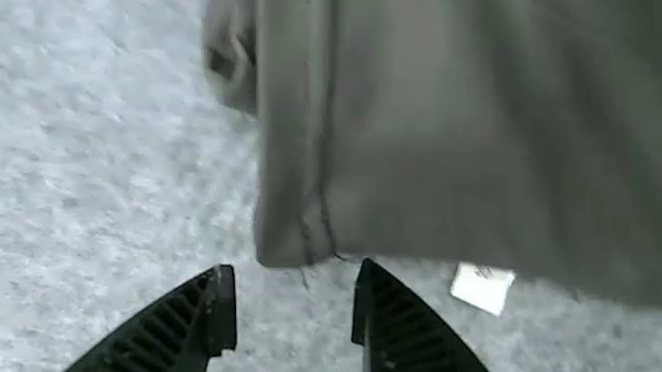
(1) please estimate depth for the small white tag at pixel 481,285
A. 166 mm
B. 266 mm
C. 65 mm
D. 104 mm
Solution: A
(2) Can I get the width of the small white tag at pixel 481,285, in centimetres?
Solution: 1.7 cm
